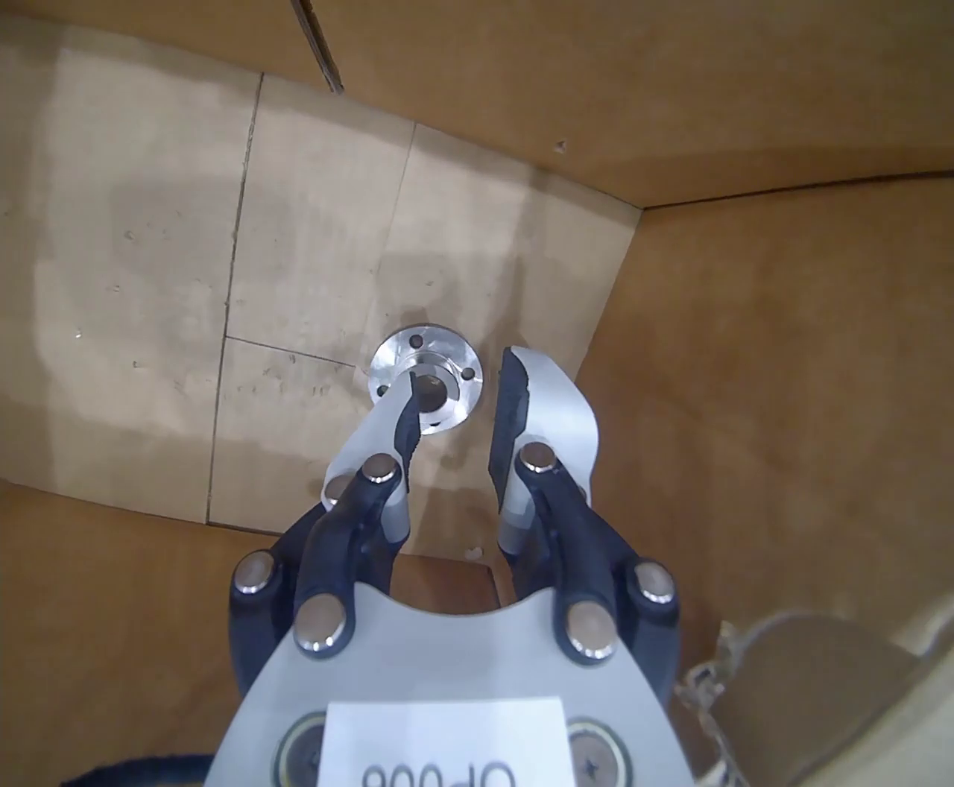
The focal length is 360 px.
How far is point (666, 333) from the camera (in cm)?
13.7
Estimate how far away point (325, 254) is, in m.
0.156
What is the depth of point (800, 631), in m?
0.073
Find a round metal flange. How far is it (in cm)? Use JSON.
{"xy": [451, 348], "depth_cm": 17.2}
